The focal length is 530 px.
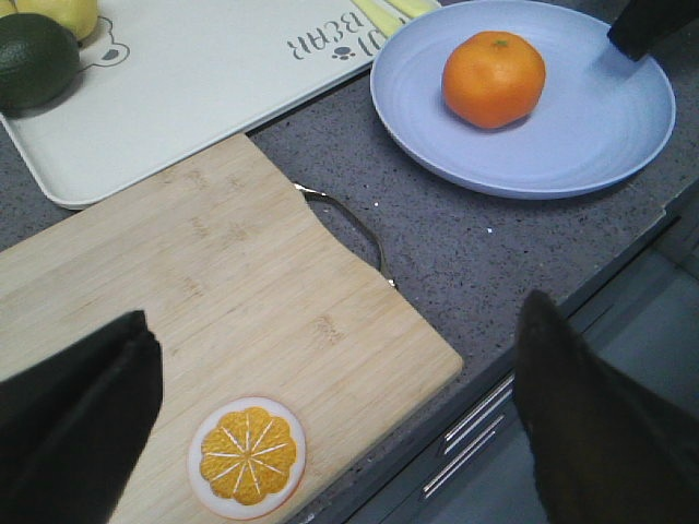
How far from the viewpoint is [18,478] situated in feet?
0.21

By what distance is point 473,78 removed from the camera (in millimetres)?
384

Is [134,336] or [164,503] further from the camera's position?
[164,503]

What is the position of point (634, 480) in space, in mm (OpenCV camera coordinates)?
(37, 32, 71)

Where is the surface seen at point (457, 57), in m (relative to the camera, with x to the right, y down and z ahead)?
(0.078, -0.132, 0.395)

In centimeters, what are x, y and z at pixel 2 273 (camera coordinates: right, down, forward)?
(-21.5, 2.2, 33.3)

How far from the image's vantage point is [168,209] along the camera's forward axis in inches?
14.25

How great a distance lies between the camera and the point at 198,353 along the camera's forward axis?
0.30 metres

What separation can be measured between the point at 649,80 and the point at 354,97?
231 mm

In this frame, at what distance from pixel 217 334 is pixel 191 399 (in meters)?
0.04

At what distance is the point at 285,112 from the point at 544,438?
386 mm

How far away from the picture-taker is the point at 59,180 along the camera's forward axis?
0.40m

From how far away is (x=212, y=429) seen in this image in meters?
0.27

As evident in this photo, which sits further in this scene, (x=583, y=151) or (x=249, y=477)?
(x=583, y=151)

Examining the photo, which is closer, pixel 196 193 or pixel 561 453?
pixel 561 453

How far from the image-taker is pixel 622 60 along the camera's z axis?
0.44m

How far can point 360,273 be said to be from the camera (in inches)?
12.97

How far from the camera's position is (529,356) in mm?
101

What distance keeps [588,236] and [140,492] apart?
30.7cm

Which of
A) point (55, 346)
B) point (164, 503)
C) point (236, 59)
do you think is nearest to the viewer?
point (164, 503)

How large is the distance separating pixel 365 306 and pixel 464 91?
0.18 m

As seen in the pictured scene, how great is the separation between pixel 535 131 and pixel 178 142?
0.28 metres

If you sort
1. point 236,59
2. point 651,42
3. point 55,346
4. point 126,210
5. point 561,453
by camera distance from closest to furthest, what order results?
point 561,453 < point 55,346 < point 126,210 < point 651,42 < point 236,59
